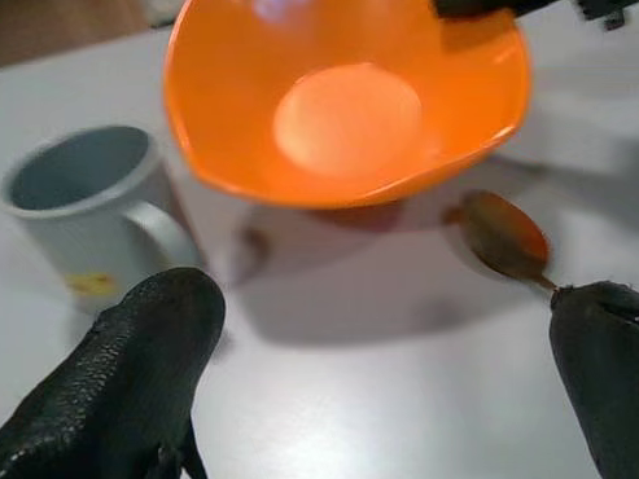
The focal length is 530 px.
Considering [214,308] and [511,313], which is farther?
[511,313]

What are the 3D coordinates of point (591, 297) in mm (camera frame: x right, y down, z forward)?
(46, 10, 87)

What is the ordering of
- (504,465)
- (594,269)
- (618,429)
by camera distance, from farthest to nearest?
(594,269) → (504,465) → (618,429)

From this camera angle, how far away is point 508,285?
278mm

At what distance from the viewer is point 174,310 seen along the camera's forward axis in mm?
83

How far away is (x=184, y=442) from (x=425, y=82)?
0.948 feet

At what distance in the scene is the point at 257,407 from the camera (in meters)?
0.255

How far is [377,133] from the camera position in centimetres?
32.4

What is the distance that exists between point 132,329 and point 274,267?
250 mm

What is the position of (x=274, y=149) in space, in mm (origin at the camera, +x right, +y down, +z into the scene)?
(-28, -55, 328)

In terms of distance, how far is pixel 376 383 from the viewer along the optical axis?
0.828 ft

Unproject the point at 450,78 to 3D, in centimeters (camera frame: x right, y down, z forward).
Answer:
(7.8, -9.6, 31.4)

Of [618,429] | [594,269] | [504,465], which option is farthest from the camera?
[594,269]

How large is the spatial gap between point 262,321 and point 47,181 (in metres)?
0.142

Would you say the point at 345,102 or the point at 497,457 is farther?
the point at 345,102

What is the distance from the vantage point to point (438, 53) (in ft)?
1.056

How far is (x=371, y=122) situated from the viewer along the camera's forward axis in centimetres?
33.0

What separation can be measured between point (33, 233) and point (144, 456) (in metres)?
0.231

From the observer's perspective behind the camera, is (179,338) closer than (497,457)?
Yes

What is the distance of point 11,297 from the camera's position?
342mm

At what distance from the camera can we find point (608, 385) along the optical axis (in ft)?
0.264

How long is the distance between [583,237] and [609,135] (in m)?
0.104

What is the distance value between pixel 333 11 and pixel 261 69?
2.44 inches
